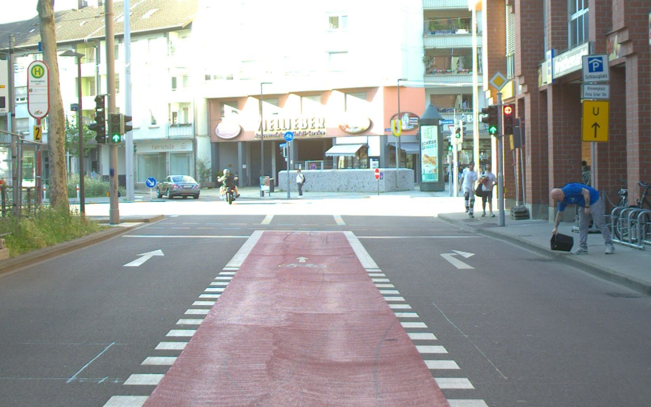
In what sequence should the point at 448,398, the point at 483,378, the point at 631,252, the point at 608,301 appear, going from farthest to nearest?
the point at 631,252 > the point at 608,301 > the point at 483,378 > the point at 448,398

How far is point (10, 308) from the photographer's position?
15.2m

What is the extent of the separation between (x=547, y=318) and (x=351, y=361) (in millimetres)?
4219

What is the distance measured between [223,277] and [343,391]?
1033 cm

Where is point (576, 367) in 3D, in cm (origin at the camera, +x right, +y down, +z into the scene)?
(200, 129, 1104)

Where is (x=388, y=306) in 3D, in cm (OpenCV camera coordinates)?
(73, 118, 1607)

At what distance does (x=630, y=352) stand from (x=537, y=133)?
29.3 metres

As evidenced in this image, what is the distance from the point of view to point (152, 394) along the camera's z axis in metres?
9.52

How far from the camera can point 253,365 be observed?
35.5 ft

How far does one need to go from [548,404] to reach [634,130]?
73.3ft

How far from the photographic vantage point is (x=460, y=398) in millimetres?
9583

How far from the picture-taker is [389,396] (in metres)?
9.44

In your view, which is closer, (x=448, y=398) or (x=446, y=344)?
(x=448, y=398)

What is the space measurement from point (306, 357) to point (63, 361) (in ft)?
6.44

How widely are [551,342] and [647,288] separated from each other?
634 cm

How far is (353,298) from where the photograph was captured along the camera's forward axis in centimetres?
1693

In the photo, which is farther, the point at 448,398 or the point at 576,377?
the point at 576,377

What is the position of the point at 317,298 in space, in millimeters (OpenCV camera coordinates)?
(-103, 1148, 16839)

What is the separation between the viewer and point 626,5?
27758 mm

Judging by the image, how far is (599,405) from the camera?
9236 millimetres

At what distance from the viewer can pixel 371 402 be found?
30.3 feet

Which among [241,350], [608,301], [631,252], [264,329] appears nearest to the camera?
[241,350]

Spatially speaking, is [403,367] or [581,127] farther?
[581,127]
